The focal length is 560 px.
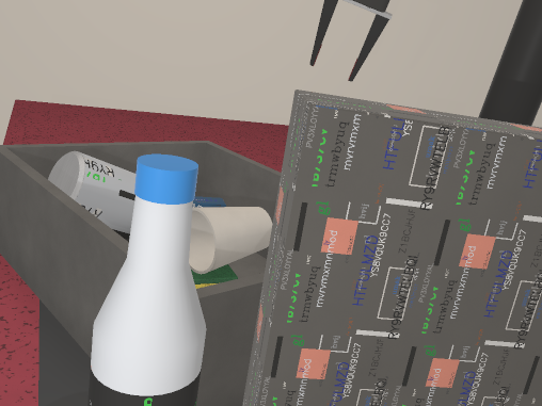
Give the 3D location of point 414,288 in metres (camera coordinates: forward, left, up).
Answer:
(0.328, -0.084, -0.050)

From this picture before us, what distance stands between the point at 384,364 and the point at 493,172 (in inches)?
5.24

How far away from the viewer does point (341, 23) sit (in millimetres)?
2827

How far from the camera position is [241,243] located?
591mm

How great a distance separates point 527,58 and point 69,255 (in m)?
0.600

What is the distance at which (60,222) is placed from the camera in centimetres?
52.5

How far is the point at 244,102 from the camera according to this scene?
2.887 m

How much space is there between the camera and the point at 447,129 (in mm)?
298

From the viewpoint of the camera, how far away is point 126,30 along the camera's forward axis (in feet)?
8.837

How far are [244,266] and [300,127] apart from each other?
1.433ft

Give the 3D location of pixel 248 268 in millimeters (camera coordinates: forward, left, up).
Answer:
(722, 29, -83)

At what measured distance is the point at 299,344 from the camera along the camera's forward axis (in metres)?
0.333

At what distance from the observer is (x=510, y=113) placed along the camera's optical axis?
744 mm

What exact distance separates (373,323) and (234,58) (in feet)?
8.557

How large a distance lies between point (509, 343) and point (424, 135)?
14.9 centimetres

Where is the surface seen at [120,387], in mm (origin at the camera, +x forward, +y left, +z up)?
(290, 77, -94)

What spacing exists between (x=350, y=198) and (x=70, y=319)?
0.336 metres

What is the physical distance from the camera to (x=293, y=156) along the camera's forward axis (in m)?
0.318
